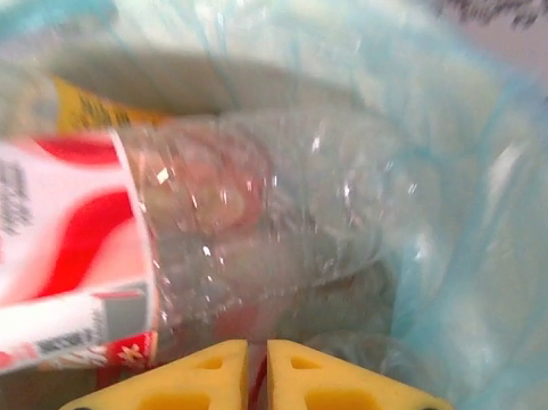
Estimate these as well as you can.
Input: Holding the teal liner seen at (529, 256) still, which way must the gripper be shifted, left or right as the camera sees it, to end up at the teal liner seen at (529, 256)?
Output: right
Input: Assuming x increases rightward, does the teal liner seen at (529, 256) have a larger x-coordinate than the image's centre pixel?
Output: yes
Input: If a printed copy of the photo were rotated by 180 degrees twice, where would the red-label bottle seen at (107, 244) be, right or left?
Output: left
